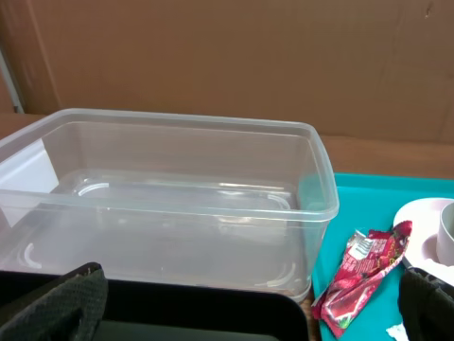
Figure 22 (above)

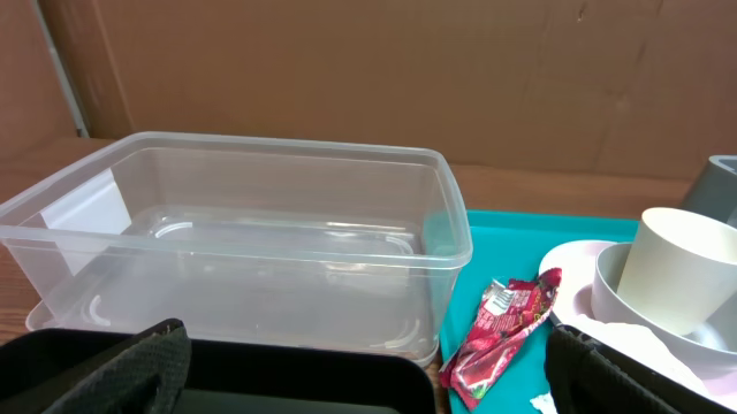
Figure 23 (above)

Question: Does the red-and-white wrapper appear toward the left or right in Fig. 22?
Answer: right

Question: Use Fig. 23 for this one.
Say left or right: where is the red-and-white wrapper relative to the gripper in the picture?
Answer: right

